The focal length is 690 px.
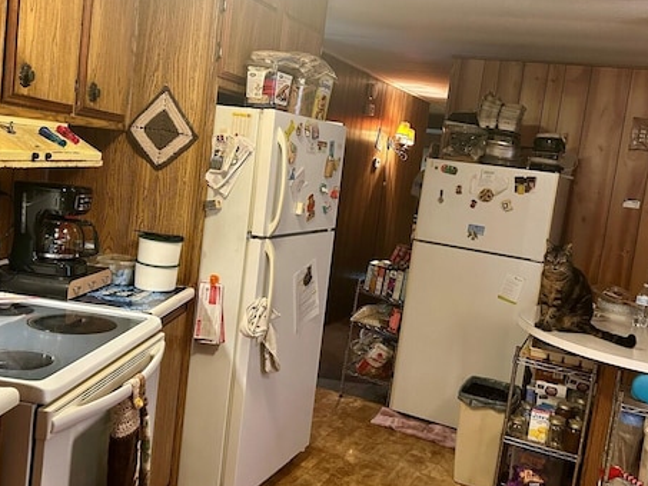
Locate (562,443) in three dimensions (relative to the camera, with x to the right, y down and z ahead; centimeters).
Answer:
(97, 82, 287)

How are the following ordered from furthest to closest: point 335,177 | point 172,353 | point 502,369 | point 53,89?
point 502,369, point 335,177, point 172,353, point 53,89

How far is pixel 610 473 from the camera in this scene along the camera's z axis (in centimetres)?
257

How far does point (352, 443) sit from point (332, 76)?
6.00 ft

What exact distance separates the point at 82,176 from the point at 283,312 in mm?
937

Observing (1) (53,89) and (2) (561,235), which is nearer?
(1) (53,89)

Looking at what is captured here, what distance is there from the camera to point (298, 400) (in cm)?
310

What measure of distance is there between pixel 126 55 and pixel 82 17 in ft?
1.12

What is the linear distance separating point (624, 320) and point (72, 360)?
243 centimetres

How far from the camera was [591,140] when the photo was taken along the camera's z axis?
166 inches

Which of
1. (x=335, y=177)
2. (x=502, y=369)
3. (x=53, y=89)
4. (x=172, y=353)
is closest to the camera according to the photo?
(x=53, y=89)

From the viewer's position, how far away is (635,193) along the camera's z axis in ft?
13.7

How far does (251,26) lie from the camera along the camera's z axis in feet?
8.75

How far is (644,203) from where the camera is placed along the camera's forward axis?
418cm

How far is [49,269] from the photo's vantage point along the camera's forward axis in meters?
2.20

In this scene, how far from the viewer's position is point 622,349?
2637mm

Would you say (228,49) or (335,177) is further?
(335,177)

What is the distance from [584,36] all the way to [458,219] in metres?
1.12

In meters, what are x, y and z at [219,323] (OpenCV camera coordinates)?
(-0.38, 0.30, 2.55)

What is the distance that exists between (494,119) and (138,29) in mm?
2153

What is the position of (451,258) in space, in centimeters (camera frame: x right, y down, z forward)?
(69, 8, 380)

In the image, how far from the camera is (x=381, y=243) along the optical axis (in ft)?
22.6

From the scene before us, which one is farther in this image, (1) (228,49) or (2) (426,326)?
(2) (426,326)
